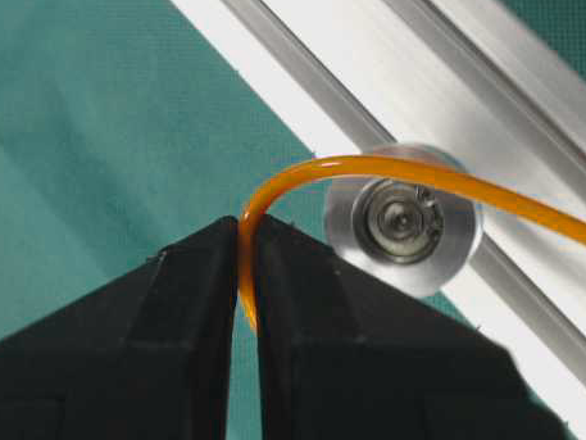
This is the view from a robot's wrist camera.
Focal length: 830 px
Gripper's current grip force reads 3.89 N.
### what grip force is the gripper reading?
It's reading 3.89 N.

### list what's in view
Orange tube or cord, black gripper fingers, metal rails, round metal part, teal material

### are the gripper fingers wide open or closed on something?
They're closed on something.

### The spot at pixel (530,264) — depth, in millimetres? Roughly is fine. Digits only.
206

### The point near (400,222) or the spot at pixel (98,153), which one's closer?
point near (400,222)

### How much distance separates the camera from the spot at pixel (318,398), in millimetres? Roughly is fine. Digits only.
76

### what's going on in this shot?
Black gripper fingers are pinching a bent orange tube or cord near metal rails and a round metal part, with teal fabric-like material behind.

### How far away from the viewer does the spot at pixel (307,379) sit, in millimetres? Roughly is fine. Digits only.
78

